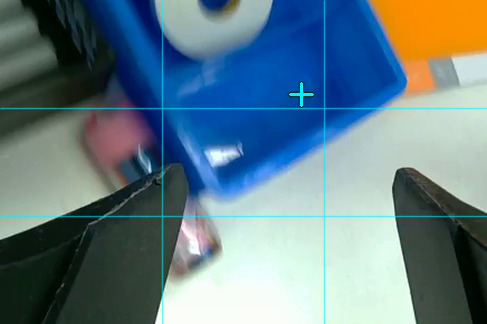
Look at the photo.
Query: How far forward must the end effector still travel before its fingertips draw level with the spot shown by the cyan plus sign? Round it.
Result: Approx. 0.19 meters.
